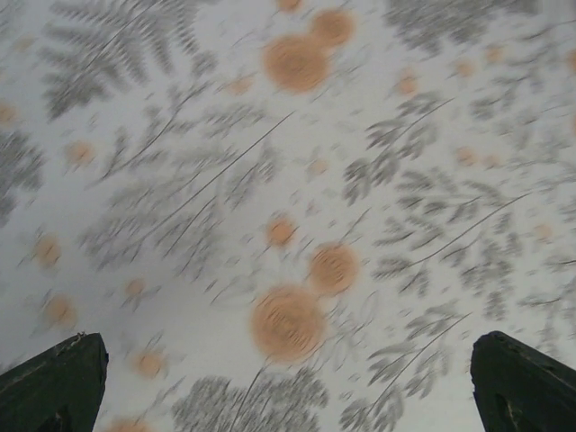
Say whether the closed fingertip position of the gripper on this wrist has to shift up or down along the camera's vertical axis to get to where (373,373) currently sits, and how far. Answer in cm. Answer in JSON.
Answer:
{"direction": "down", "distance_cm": 5.3}

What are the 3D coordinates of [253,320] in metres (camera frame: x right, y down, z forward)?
(-0.020, 0.059, 0.219)

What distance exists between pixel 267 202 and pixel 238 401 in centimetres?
11.3

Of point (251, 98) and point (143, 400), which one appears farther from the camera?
point (251, 98)

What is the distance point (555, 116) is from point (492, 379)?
0.858 feet

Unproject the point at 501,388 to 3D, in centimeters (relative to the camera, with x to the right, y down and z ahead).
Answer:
(4.5, 3.6, 8.2)

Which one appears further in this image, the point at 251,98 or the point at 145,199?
the point at 251,98

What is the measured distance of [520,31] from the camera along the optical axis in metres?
0.29

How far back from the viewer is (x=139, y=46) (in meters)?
0.26

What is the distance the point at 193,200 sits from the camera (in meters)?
0.23

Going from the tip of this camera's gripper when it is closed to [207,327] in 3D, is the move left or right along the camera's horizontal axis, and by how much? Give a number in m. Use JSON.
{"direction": "left", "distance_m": 0.045}

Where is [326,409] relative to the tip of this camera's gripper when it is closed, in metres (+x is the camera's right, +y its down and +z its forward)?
(0.021, 0.071, 0.115)

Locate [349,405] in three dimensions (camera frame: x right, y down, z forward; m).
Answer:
(0.033, 0.103, 0.212)

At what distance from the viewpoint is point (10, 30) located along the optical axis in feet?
0.83

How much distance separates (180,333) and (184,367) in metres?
0.02

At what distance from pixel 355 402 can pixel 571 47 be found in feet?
0.99

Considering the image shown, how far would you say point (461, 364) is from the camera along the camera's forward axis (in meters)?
0.22

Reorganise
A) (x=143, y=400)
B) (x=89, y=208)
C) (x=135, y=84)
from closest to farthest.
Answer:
(x=143, y=400)
(x=89, y=208)
(x=135, y=84)

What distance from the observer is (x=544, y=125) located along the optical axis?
27.4 cm

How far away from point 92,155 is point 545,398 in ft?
0.81

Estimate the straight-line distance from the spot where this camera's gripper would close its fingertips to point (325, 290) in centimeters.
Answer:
13.5

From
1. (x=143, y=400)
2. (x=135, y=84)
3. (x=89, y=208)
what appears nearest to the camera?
(x=143, y=400)

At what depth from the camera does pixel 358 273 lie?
23.2 cm

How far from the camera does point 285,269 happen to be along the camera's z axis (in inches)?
9.01

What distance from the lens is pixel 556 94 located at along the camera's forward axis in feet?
0.93

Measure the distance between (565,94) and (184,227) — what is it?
0.928ft

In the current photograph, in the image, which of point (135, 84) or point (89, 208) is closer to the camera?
point (89, 208)
